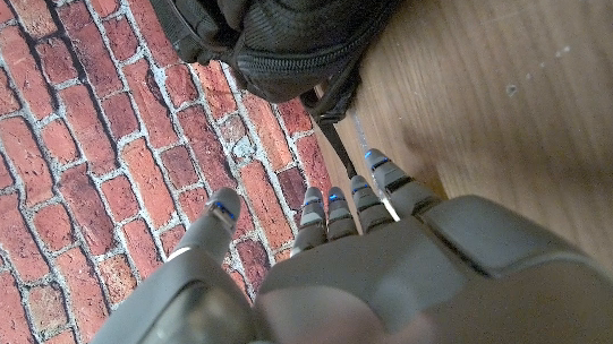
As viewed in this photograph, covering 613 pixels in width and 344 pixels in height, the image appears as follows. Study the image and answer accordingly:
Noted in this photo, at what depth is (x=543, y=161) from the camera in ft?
0.36

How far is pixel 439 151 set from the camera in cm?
17.4

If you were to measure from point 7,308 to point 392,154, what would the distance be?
77.2 cm

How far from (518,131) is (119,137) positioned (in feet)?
2.14

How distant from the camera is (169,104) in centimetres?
54.7

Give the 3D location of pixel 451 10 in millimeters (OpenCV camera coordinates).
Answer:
(75, -76, 131)

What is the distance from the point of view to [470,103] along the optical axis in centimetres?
13.7

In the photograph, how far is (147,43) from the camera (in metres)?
0.54

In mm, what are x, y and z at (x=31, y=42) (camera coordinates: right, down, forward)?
(-568, -246, 520)

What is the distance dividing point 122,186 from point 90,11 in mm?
343

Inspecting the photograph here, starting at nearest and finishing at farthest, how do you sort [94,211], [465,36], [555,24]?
[555,24], [465,36], [94,211]

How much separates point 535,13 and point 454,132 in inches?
2.67

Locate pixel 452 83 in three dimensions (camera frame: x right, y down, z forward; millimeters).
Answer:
(83, -47, 145)

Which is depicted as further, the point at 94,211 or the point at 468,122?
the point at 94,211

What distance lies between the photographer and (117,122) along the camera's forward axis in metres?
0.54

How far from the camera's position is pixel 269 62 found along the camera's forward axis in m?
0.12

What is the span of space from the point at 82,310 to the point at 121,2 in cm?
59.6

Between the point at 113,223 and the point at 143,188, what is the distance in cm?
9.0

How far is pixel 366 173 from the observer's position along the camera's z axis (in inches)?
12.75

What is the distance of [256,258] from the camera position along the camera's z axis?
558 mm

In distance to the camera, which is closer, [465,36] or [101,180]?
[465,36]

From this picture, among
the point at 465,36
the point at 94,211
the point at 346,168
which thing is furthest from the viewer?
the point at 94,211

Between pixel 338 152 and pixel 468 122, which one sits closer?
pixel 468 122
